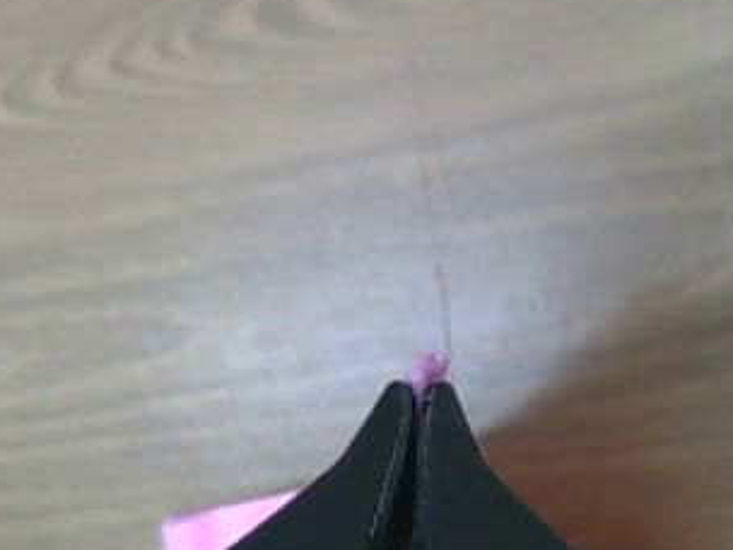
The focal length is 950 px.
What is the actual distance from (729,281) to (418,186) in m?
0.076

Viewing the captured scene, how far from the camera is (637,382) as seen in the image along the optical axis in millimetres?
209

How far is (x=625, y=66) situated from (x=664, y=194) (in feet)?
0.098

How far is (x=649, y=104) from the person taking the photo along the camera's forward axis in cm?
20.5

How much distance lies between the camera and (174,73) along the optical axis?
0.258 m

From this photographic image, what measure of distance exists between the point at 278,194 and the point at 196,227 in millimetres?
26

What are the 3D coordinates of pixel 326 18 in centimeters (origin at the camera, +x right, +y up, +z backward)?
(-1.0, 6.4, -23.8)

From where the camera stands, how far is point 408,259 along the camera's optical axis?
0.232 m

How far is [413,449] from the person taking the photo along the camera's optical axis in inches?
4.55

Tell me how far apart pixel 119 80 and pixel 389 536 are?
0.205m

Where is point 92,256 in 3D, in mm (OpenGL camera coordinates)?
(-76, 5, -273)

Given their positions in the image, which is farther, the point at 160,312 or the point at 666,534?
the point at 160,312

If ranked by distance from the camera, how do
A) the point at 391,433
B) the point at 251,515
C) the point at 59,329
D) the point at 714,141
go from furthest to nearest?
1. the point at 59,329
2. the point at 251,515
3. the point at 714,141
4. the point at 391,433

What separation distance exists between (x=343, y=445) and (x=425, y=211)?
63 mm

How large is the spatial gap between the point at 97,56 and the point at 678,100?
15.9 cm

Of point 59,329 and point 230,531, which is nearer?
point 230,531

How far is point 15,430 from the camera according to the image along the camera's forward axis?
0.947 ft

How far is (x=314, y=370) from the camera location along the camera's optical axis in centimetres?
24.4

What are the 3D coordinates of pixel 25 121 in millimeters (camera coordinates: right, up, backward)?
(-97, 44, -281)

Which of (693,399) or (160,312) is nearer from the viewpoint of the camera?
(693,399)

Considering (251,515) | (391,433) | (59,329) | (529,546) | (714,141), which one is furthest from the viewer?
(59,329)

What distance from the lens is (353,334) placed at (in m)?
0.239

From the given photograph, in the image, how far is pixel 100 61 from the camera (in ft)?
0.882
